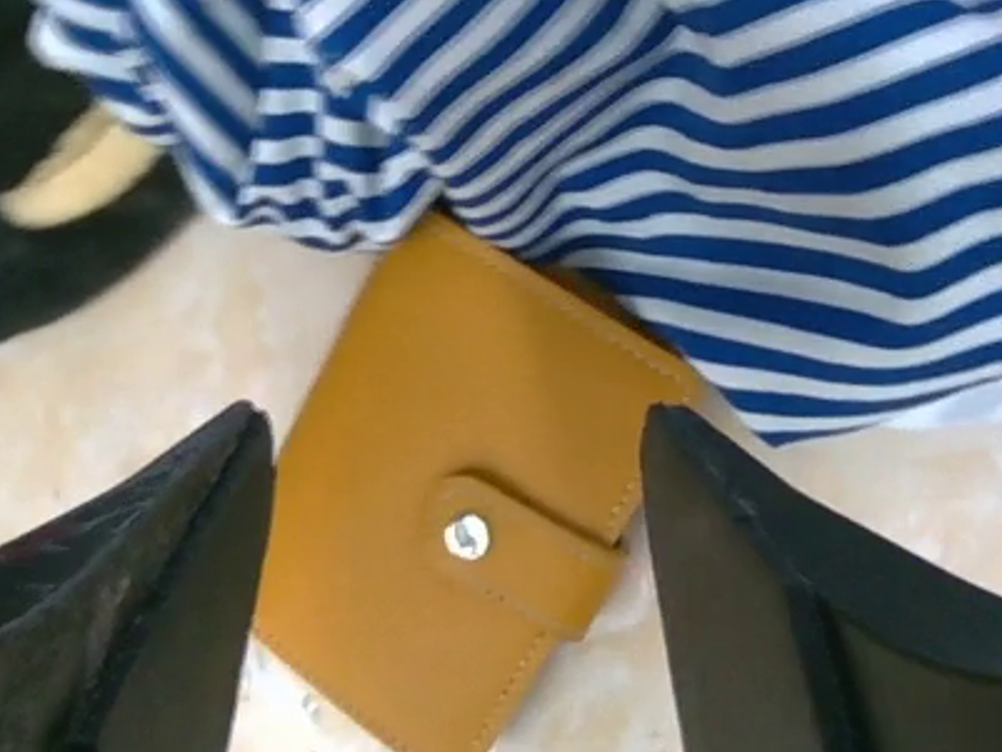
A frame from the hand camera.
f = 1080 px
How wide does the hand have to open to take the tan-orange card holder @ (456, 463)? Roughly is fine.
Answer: A gripper closing on the tan-orange card holder @ (456, 463) needs an opening of about 0.08 m.
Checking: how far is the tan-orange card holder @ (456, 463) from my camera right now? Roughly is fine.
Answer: The tan-orange card holder @ (456, 463) lies at roughly 0.22 m from the camera.
